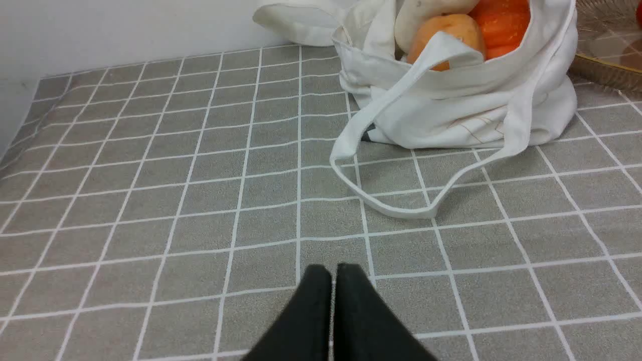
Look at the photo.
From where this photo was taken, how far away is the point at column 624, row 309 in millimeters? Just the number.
244

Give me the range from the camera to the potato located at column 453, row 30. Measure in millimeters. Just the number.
332

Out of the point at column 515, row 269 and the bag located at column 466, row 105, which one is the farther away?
bag located at column 466, row 105

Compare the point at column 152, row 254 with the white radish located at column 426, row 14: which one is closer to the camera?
point at column 152, row 254

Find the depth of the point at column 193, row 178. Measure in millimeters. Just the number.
364

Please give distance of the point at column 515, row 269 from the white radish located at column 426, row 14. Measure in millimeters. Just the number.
206

